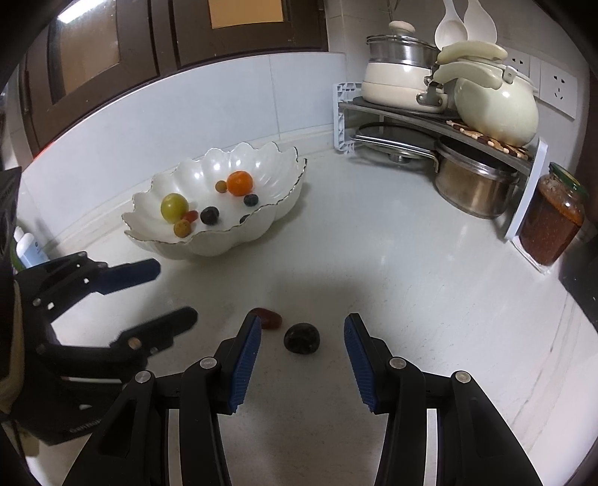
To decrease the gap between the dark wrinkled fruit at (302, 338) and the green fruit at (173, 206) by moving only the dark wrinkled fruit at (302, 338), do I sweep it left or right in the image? left
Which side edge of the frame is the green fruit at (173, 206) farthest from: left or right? right
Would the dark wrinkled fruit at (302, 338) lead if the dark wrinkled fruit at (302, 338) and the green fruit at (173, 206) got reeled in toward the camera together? yes
